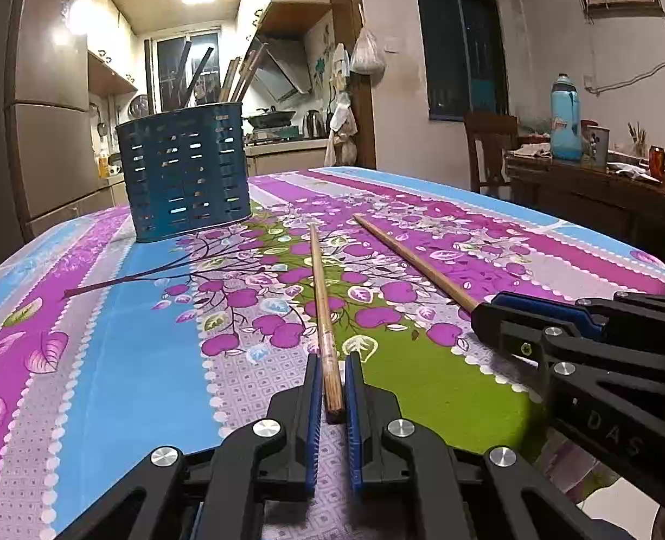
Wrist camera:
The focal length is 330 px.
How much distance separates the camera from the spot at [338, 24]? Measure in feet. Answer in JSON. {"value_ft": 4.9}
Say the depth of the spot at [493, 195]. Measure in feet. Answer in JSON. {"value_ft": 6.2}
Estimate how far from the lens the spot at [601, 157] is. Measure in feet. Answer in JSON. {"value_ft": 2.6}
Which lies at a shorter distance from the camera: the spot at [355, 16] or the spot at [193, 60]? Answer in JSON. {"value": "spot at [355, 16]"}
How far would I have to move to get from the spot at [493, 195] to the spot at [193, 60] in a straight line? Measure in feet. Answer in JSON. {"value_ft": 10.7}
Tell me the distance from the viewpoint to the spot at [341, 162]. Measure in feet. Answer in JSON. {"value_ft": 5.4}
Length of the straight line joining the spot at [338, 24] and the spot at [370, 435]? Measure in feet. Answer in JSON. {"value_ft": 6.6}
quick q: the spot at [370, 435] under 0.3 ft from the cam? Answer in JSON. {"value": true}
